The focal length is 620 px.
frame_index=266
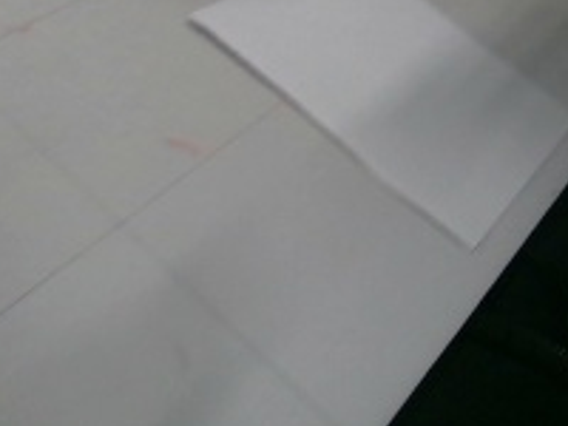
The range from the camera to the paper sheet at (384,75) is 28 centimetres.
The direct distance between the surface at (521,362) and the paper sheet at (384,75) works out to 13 centimetres.
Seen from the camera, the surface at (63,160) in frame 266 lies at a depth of 21 centimetres.
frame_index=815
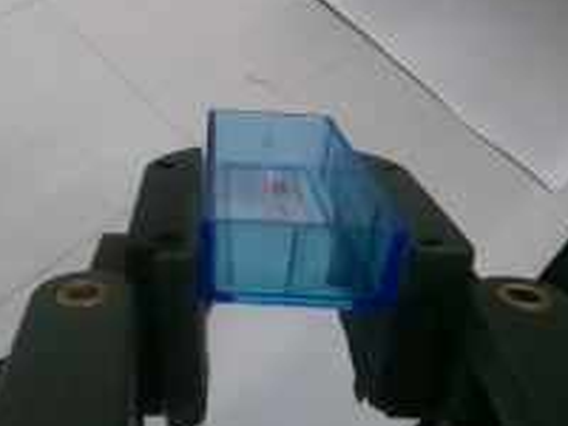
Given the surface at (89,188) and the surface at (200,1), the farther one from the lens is the surface at (200,1).
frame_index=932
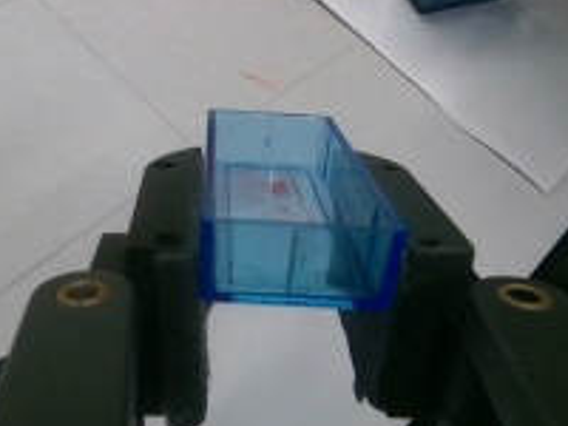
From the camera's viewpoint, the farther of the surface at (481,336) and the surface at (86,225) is the surface at (86,225).
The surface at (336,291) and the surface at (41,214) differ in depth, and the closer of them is the surface at (336,291).
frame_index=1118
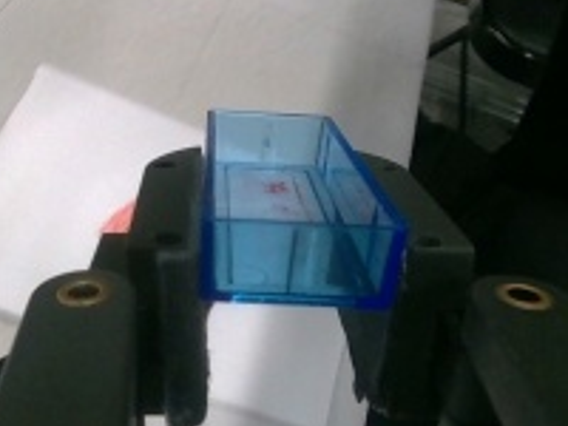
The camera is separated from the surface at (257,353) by 21 centimetres.
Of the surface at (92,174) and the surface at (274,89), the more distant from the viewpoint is the surface at (274,89).
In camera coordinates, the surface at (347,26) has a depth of 34 centimetres.
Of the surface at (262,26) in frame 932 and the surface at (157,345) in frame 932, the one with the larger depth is the surface at (262,26) in frame 932.
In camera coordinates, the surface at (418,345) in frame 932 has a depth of 9 centimetres.
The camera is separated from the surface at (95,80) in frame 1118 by 26 centimetres.
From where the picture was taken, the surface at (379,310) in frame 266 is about 22 centimetres away.
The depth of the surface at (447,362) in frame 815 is 9 centimetres.
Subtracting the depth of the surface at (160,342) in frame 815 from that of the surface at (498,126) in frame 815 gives 17 centimetres.
